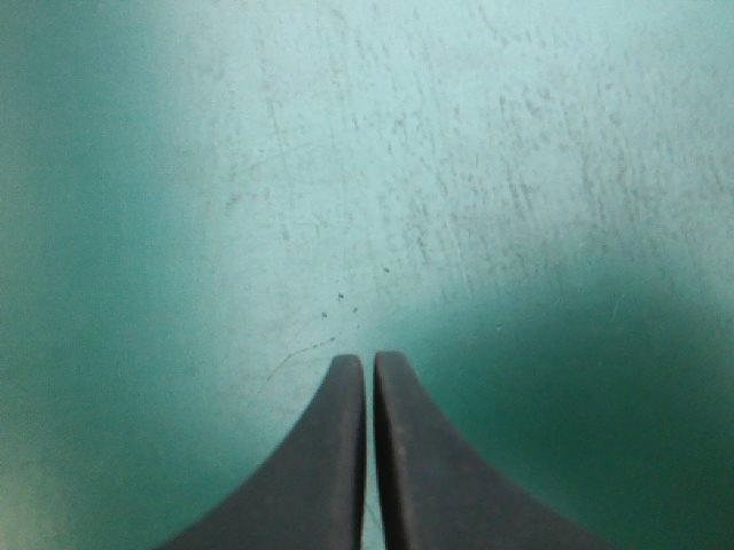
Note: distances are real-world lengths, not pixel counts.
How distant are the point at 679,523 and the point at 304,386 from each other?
0.209 m

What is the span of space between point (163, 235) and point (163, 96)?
8.6 centimetres

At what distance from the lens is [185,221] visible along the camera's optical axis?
30.6cm

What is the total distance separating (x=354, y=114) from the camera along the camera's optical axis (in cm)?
34.6

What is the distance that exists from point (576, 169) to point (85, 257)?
0.950 feet

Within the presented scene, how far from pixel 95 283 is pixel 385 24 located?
238 mm

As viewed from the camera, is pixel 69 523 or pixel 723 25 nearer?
pixel 69 523

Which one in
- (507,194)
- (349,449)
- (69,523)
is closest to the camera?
(349,449)

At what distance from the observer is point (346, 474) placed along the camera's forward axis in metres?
0.075

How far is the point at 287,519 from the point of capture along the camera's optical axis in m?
0.063

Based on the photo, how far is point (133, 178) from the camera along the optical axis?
1.016ft

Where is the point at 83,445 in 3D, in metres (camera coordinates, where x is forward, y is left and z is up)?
(0.261, 0.127, -0.091)

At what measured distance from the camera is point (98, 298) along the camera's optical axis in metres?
0.285

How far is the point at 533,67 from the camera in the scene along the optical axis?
0.380 m

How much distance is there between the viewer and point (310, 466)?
0.076 metres

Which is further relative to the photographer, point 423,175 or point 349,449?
point 423,175

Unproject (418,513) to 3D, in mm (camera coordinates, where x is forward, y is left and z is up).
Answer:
(64, -6, -30)

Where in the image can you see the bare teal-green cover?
(400, 172)
